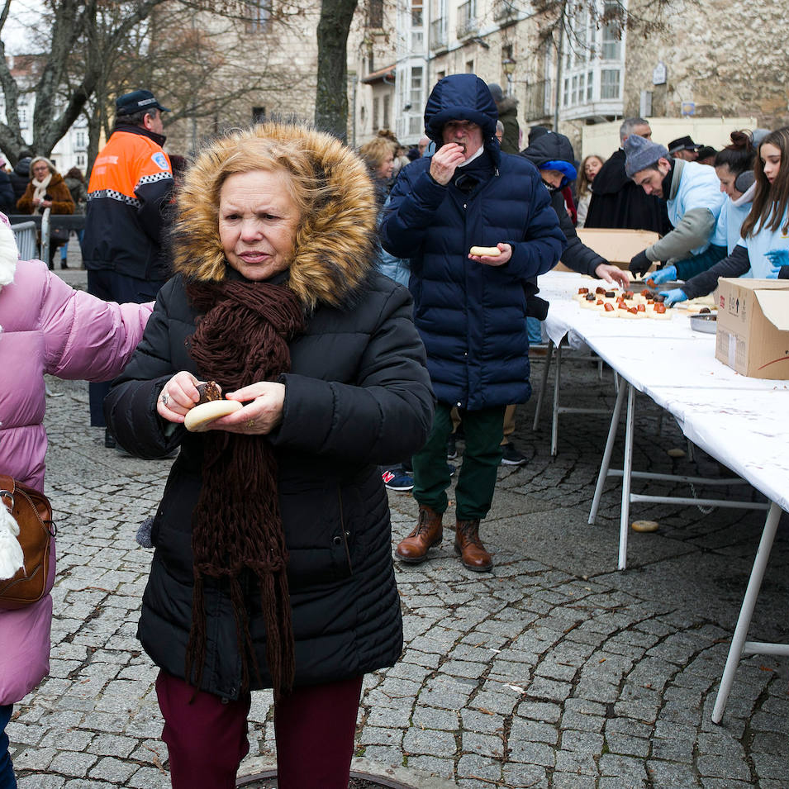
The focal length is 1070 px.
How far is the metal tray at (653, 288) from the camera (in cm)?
702.5
